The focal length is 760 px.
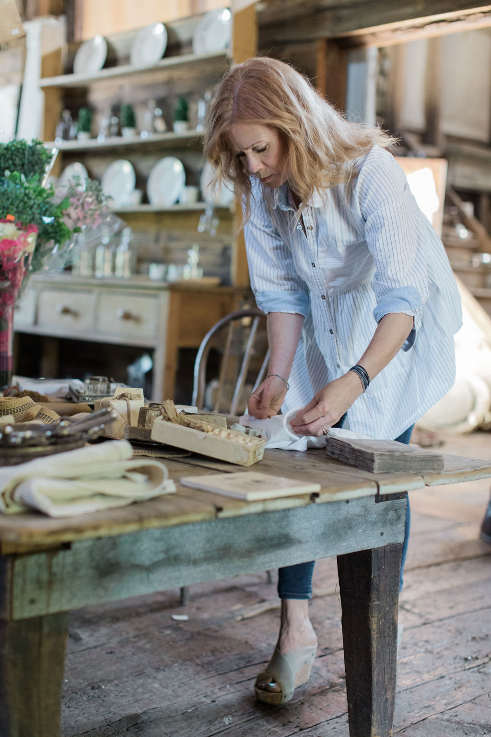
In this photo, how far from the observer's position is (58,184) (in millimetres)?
2072

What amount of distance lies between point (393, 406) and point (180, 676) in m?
0.74

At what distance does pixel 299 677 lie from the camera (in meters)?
1.59

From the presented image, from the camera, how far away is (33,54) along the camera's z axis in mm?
4590

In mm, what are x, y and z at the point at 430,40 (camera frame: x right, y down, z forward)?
(1648, -2927, 6785)

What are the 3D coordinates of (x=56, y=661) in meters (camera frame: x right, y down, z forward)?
(-0.21, 0.32, 0.84)

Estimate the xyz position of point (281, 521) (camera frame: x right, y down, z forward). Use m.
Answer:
(0.05, 0.20, 0.99)

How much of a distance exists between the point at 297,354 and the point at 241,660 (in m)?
0.71

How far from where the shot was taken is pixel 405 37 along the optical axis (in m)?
3.05

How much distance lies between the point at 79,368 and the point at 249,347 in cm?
264

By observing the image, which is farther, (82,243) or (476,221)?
(476,221)

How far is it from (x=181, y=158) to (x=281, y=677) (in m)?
3.17

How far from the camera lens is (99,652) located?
1.75 m

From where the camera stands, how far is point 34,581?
0.78 metres

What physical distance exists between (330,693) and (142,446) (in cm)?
78

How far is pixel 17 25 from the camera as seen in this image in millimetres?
2330

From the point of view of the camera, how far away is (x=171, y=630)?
1894mm

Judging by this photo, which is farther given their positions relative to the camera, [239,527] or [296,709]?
[296,709]

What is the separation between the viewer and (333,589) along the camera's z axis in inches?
87.5

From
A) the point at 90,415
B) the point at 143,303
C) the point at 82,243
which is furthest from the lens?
the point at 143,303

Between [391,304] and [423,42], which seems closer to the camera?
[391,304]

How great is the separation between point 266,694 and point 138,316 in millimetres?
2308

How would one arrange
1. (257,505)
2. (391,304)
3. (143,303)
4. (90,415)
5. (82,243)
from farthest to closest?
(143,303) > (82,243) > (391,304) > (90,415) > (257,505)
